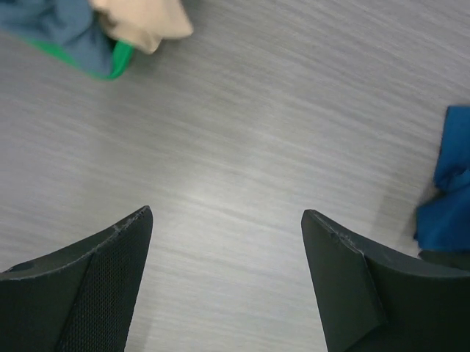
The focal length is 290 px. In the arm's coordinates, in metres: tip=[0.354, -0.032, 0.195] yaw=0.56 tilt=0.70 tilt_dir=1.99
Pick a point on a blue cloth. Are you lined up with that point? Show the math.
Blue cloth: at (443, 231)
Spot straight below the gripper: (212, 164)
Offset right in the image: about 0.287 m
Offset up in the image: about -0.087 m
Image right, in the arm's axes = (cos(yaw), sin(yaw)) = (cos(0.56), sin(0.56)) = (0.847, 0.531)
Image up, in the arm's axes = (-sin(yaw), cos(yaw)) = (-0.531, 0.847)
Move = offset right * image right + offset up * image up = 0.287 * (0.847, 0.531) + (-0.087) * (-0.531, 0.847) = (0.289, 0.079) m
New position = tip + move = (0.354, -0.032) + (0.289, 0.079) = (0.643, 0.047) m
Length of the move = sqrt(0.289^2 + 0.079^2) = 0.300 m
Lined up (within 0.02 m)? 0.300 >= 0.02, so no
